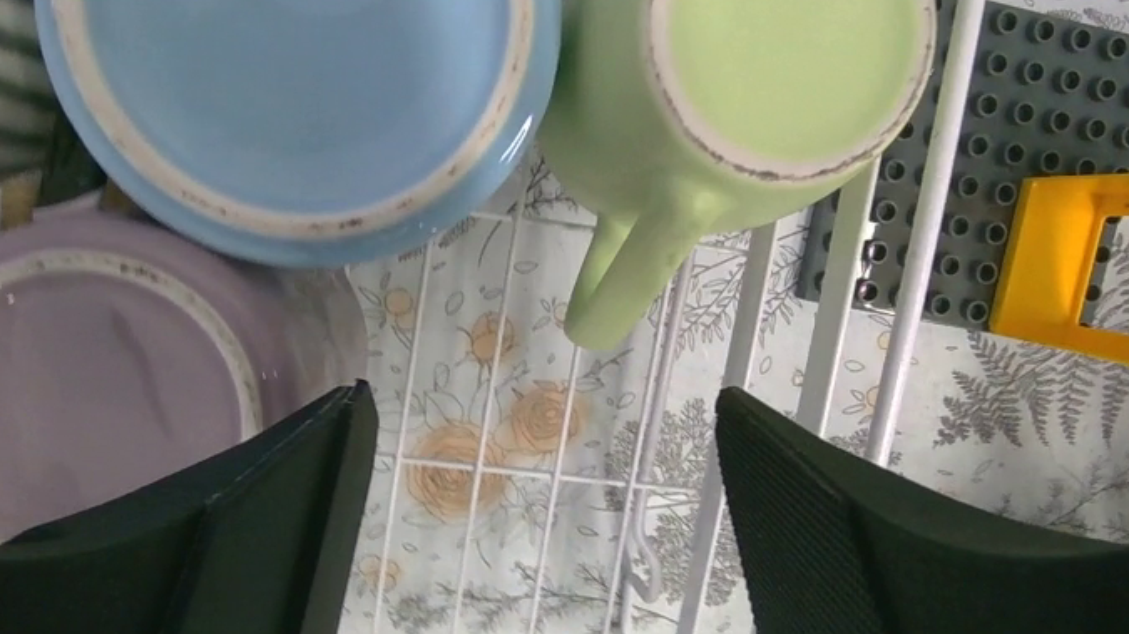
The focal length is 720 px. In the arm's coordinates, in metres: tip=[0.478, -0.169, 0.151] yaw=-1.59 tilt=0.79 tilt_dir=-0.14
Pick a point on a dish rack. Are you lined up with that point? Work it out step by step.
Dish rack: pixel (947, 129)
Spot straight below the gripper: (504, 322)
Error right in the image ≈ 0.080 m
Error up in the image ≈ 0.055 m
Image right, in the arm's axes = (cos(yaw), sin(yaw)) = (cos(-1.59), sin(-1.59)) = (-0.019, -1.000)
Image up, in the arm's axes = (-sin(yaw), cos(yaw)) = (1.000, -0.019)
Move = error right × image right + error up × image up = 0.080 × (-0.019, -1.000) + 0.055 × (1.000, -0.019) = (0.053, -0.081) m
New position = tip + move = (0.478, -0.169) + (0.053, -0.081) = (0.531, -0.250) m
Length of the move = √(0.053² + (-0.081)²) = 0.097 m
Lined up (within 0.02 m)? 0.097 ≥ 0.02, so no
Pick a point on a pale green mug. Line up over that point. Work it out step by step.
Pale green mug: pixel (776, 37)
Spot straight below the gripper: (504, 322)
Error right in the image ≈ 0.042 m
Error up in the image ≈ 0.069 m
Image right, in the arm's axes = (cos(yaw), sin(yaw)) = (cos(-1.59), sin(-1.59)) = (-0.019, -1.000)
Image up, in the arm's axes = (-sin(yaw), cos(yaw)) = (1.000, -0.019)
Move = error right × image right + error up × image up = 0.042 × (-0.019, -1.000) + 0.069 × (1.000, -0.019) = (0.068, -0.043) m
New position = tip + move = (0.478, -0.169) + (0.068, -0.043) = (0.546, -0.212) m
Length of the move = √(0.068² + (-0.043)²) = 0.080 m
Lined up before the move (within 0.02 m)? 0.080 ≥ 0.02, so no
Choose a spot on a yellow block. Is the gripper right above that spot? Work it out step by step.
Yellow block: pixel (1128, 271)
Spot straight below the gripper: (504, 322)
Error right in the image ≈ 0.269 m
Error up in the image ≈ 0.020 m
Image right, in the arm's axes = (cos(yaw), sin(yaw)) = (cos(-1.59), sin(-1.59)) = (-0.019, -1.000)
Image up, in the arm's axes = (-sin(yaw), cos(yaw)) = (1.000, -0.019)
Move = error right × image right + error up × image up = 0.269 × (-0.019, -1.000) + 0.020 × (1.000, -0.019) = (0.015, -0.269) m
New position = tip + move = (0.478, -0.169) + (0.015, -0.269) = (0.493, -0.438) m
Length of the move = √(0.015² + (-0.269)²) = 0.269 m
Lined up (within 0.02 m)? 0.269 ≥ 0.02, so no
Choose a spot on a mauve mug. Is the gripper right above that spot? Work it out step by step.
Mauve mug: pixel (66, 372)
Spot straight below the gripper: (504, 322)
Error right in the image ≈ -0.094 m
Error up in the image ≈ 0.005 m, ignoring height (the point only appears below the landing spot because of the viewpoint)
Image right, in the arm's axes = (cos(yaw), sin(yaw)) = (cos(-1.59), sin(-1.59)) = (-0.019, -1.000)
Image up, in the arm's axes = (-sin(yaw), cos(yaw)) = (1.000, -0.019)
Move = error right × image right + error up × image up = -0.094 × (-0.019, -1.000) + 0.005 × (1.000, -0.019) = (0.007, 0.094) m
New position = tip + move = (0.478, -0.169) + (0.007, 0.094) = (0.485, -0.075) m
Length of the move = √(0.007² + 0.094²) = 0.094 m
Lined up (within 0.02 m)? 0.094 ≥ 0.02, so no
